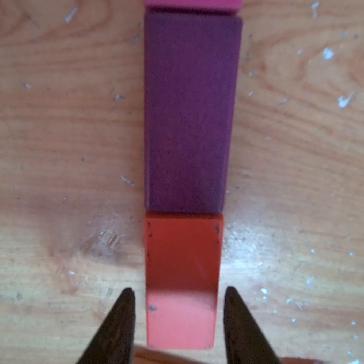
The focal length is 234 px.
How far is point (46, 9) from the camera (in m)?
0.08
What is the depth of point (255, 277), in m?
0.11
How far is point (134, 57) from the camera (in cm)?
8.4
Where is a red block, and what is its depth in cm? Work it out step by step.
Pixel: (180, 280)
Edge pixels: (146, 281), (218, 283)
Size in pixels = sqrt((218 - 146)**2 + (283 - 281)**2) = 72 px
Physical size ~ 2.7 cm
Distance = focal length * physical size / size in pixels = 234 * 2.7 / 72 = 8.8 cm
